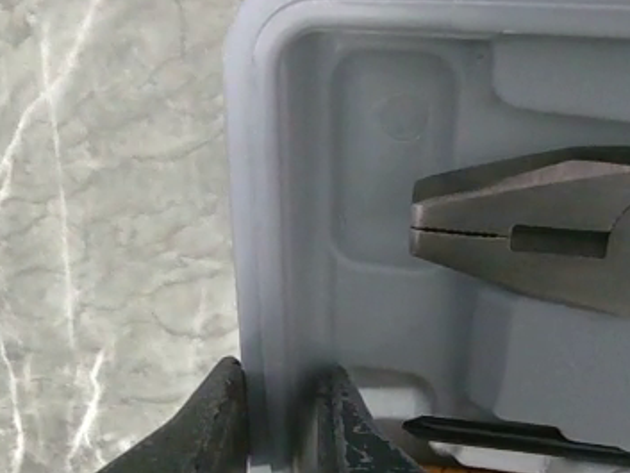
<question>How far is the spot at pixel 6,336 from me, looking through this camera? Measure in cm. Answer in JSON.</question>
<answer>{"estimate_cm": 20.1}</answer>
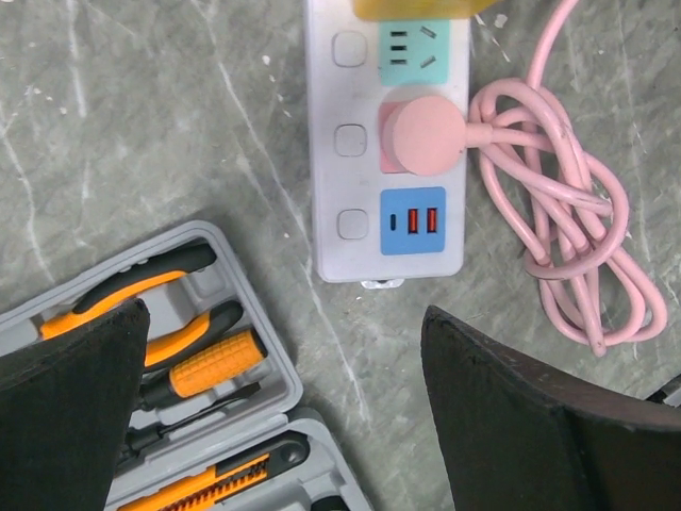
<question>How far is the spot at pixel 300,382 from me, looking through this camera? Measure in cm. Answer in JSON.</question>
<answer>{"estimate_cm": 26.0}</answer>
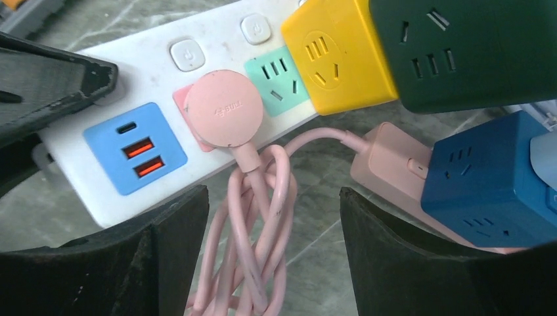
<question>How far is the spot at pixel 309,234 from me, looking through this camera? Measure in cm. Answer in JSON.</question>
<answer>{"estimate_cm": 26.1}</answer>
